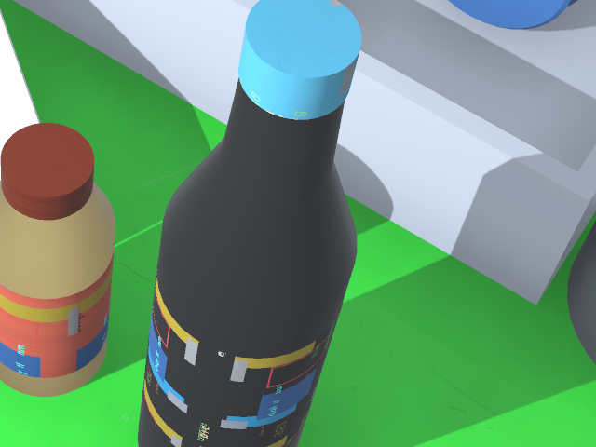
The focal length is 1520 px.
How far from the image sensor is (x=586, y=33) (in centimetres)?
72.0

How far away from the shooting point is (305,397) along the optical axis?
0.511m

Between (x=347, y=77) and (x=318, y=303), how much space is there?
3.44 inches

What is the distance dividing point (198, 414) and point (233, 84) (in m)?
0.184

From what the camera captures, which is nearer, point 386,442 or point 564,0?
point 386,442

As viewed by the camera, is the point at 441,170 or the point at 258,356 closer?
the point at 258,356

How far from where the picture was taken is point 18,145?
1.621 ft

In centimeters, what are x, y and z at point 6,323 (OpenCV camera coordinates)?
(-10.3, 3.5, 53.9)

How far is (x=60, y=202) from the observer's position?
48.8 cm

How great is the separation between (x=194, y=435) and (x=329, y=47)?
17.8cm

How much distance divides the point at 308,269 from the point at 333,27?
8.2 centimetres

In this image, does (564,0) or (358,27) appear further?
(564,0)

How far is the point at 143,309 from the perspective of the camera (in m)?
0.604

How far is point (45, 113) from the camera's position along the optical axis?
65.3 centimetres

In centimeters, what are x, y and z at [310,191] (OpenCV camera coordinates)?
(0.3, -0.9, 42.4)

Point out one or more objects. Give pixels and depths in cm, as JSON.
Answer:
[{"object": "bottle", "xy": [257, 245], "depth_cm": 43.2}]

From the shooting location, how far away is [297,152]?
406mm

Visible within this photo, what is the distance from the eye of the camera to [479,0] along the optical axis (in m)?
0.698
